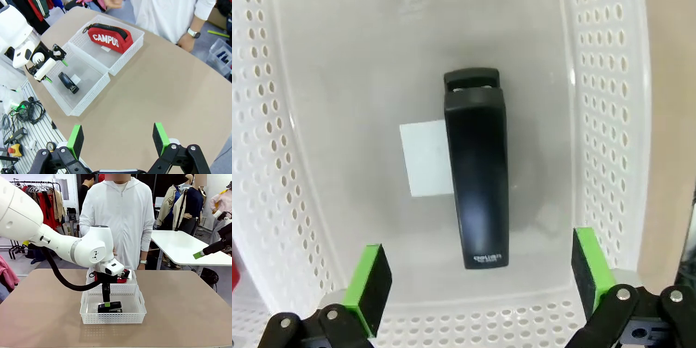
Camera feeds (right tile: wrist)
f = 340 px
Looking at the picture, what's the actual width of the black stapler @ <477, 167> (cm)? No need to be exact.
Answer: 3 centimeters
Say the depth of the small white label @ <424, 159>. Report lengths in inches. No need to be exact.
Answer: 9 inches
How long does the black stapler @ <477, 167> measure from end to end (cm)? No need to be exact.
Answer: 12 centimeters
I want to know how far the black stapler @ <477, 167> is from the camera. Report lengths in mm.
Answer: 166 millimeters
